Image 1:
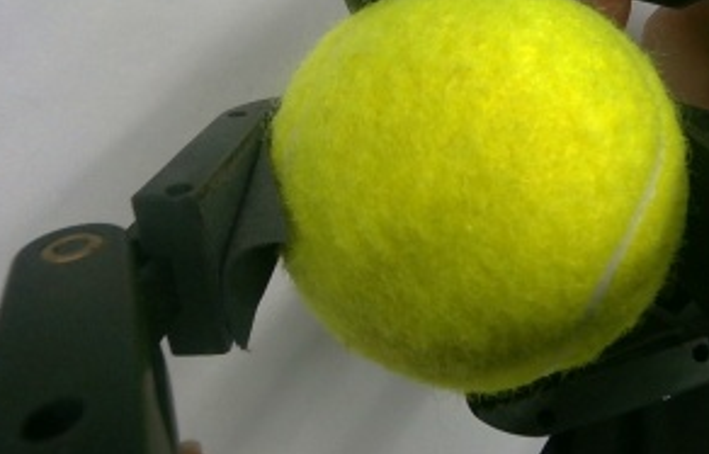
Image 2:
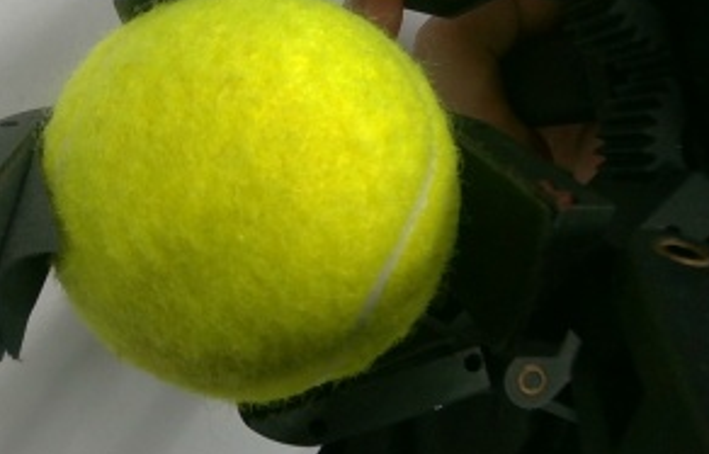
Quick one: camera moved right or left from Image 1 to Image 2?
Right
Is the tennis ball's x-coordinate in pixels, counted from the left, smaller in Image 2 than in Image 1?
Yes
